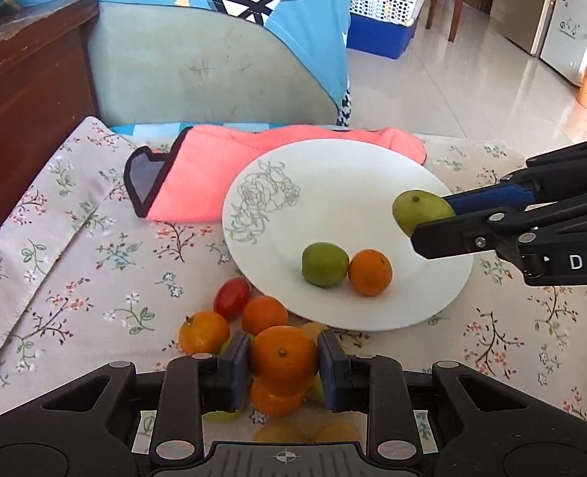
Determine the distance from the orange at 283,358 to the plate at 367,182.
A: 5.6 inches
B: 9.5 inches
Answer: B
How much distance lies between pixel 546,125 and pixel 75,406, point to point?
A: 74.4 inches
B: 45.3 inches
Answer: A
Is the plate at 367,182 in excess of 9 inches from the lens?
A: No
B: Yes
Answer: B
